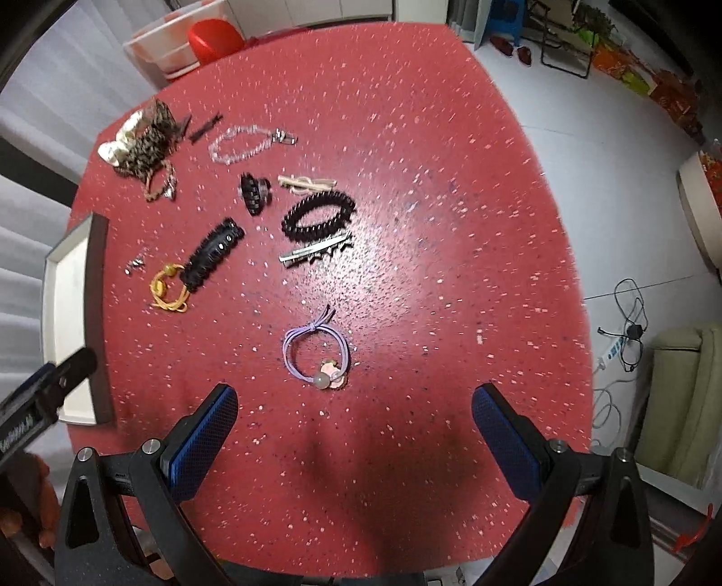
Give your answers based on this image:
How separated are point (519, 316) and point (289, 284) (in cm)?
20.3

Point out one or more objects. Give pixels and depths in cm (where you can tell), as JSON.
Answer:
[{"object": "black coil tie", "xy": [319, 217]}, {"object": "silver clip", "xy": [317, 249], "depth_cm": 23.0}, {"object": "purple hair tie", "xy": [317, 355]}]

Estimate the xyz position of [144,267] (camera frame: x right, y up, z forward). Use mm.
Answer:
(-246, 47, 257)

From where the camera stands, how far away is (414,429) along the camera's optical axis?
0.21m

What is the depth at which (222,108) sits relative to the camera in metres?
0.28

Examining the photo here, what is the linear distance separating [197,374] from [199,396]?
2.2 centimetres

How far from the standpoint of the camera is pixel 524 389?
8.01 inches

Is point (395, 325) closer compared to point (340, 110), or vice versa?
point (395, 325)

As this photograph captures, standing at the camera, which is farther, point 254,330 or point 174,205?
point 174,205

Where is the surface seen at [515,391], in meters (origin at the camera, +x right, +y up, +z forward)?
(0.141, -0.073, 0.205)

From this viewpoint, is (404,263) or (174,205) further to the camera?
(174,205)

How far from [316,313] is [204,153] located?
252 mm

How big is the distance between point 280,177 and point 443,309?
19.3 centimetres

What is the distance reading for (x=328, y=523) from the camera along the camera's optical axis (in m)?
0.20

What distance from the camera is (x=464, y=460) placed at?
0.20 m

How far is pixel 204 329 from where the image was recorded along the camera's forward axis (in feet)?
0.78

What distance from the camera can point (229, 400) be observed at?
4.06 inches

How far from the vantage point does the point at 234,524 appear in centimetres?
21.1
